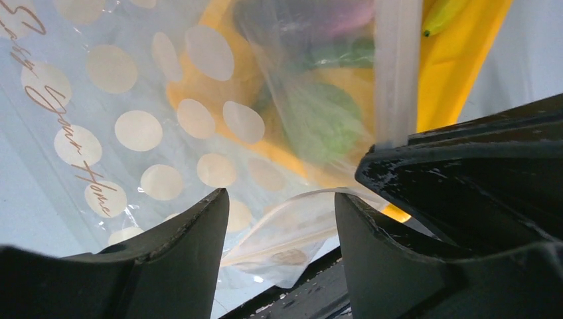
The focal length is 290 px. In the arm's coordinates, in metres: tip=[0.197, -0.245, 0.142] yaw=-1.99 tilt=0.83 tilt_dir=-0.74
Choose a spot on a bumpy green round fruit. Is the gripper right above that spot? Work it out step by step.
Bumpy green round fruit: at (319, 111)
Going straight down, the gripper lands at: (236, 167)
Gap right in the picture ≈ 0.067 m
Gap up in the picture ≈ 0.052 m
Picture right, in the arm's axes = (cos(yaw), sin(yaw)) = (cos(-1.99), sin(-1.99)) = (-0.407, -0.913)
Picture up, in the arm's axes = (-sin(yaw), cos(yaw)) = (0.913, -0.407)
Move = gap right * picture right + gap up * picture up = 0.067 * (-0.407, -0.913) + 0.052 * (0.913, -0.407) = (0.020, -0.082) m
New position = tip + move = (0.197, -0.245) + (0.020, -0.082) = (0.217, -0.327) m
Length of the move = sqrt(0.020^2 + (-0.082)^2) = 0.084 m
Lined up (within 0.02 m)? 0.084 >= 0.02, so no
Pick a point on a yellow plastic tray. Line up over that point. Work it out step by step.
Yellow plastic tray: at (454, 51)
Going straight down, the gripper lands at: (236, 167)
Gap right in the picture ≈ 0.232 m
Gap up in the picture ≈ 0.120 m
Picture right, in the arm's axes = (cos(yaw), sin(yaw)) = (cos(-1.99), sin(-1.99)) = (-0.407, -0.913)
Picture up, in the arm's axes = (-sin(yaw), cos(yaw)) = (0.913, -0.407)
Move = gap right * picture right + gap up * picture up = 0.232 * (-0.407, -0.913) + 0.120 * (0.913, -0.407) = (0.015, -0.261) m
New position = tip + move = (0.197, -0.245) + (0.015, -0.261) = (0.212, -0.506) m
Length of the move = sqrt(0.015^2 + (-0.261)^2) = 0.261 m
Lined up to begin with (within 0.02 m)? 0.261 >= 0.02, so no
